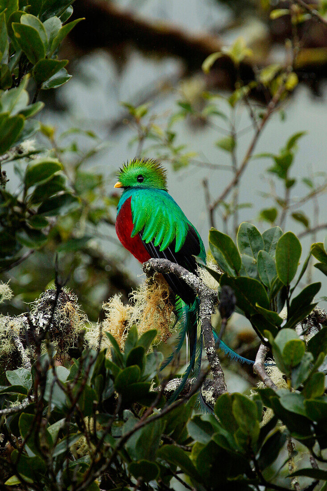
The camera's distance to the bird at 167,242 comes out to 1.5 meters.
